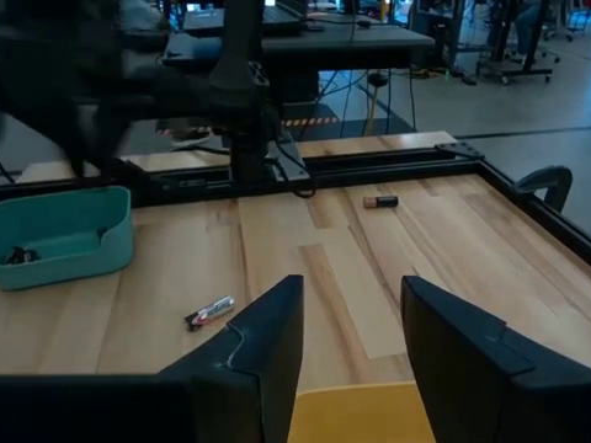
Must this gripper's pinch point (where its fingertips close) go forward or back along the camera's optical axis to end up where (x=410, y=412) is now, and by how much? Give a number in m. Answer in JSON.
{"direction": "forward", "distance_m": 0.161}

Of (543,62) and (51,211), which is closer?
(51,211)

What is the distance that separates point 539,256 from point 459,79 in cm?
444.2

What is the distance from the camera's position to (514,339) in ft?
0.220

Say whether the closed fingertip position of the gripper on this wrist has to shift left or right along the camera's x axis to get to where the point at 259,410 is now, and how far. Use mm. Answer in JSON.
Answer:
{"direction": "left", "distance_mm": 20}

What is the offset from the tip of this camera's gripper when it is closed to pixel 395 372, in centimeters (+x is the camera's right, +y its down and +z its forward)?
(7.0, 10.9, 22.6)

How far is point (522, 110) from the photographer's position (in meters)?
3.489

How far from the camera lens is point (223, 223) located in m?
0.527

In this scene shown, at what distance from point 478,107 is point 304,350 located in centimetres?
376.1

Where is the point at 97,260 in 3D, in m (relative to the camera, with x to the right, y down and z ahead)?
(-0.208, 0.041, 0.428)

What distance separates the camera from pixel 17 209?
46.7cm

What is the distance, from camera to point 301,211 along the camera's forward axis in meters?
0.550

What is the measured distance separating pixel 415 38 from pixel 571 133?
2.874 m

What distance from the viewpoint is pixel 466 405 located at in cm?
6.8

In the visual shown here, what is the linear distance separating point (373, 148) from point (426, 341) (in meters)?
0.650

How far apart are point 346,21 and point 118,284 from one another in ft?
2.848

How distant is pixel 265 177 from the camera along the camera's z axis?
1.927 feet

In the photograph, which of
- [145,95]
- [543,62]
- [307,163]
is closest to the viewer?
[145,95]

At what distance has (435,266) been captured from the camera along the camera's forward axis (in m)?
0.449

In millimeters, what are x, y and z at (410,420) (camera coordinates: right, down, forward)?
(80, 138, 272)

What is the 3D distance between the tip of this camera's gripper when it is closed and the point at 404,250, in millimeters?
383

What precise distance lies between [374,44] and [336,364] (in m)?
0.735

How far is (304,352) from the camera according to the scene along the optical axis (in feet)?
1.159

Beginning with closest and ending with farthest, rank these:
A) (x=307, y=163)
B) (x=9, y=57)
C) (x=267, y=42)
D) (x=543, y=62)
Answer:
(x=9, y=57) → (x=307, y=163) → (x=267, y=42) → (x=543, y=62)

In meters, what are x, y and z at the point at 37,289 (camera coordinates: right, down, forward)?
(-0.271, 0.072, 0.427)

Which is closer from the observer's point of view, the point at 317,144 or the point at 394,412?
the point at 394,412
